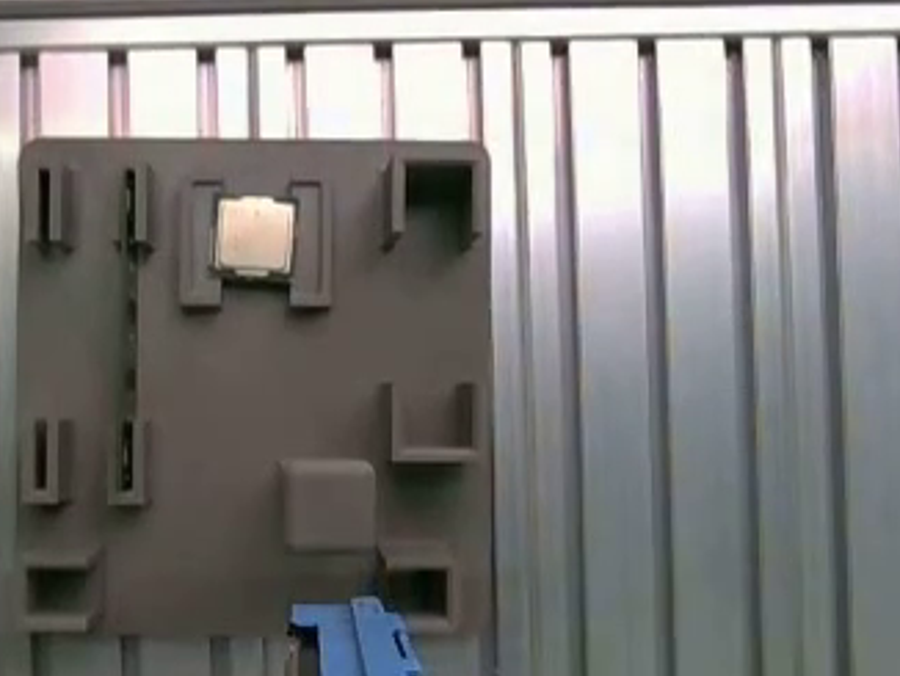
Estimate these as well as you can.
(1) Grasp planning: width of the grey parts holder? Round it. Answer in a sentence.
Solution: I'd estimate 20 cm.
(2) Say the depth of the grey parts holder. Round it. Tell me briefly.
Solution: Depth: 47 cm.
